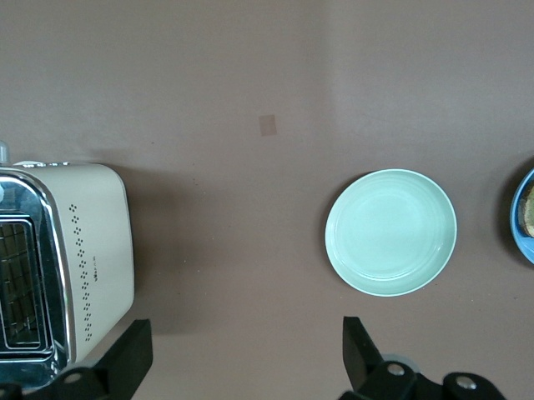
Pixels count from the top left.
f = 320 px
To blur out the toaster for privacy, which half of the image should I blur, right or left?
left
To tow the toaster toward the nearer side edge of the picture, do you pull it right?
no
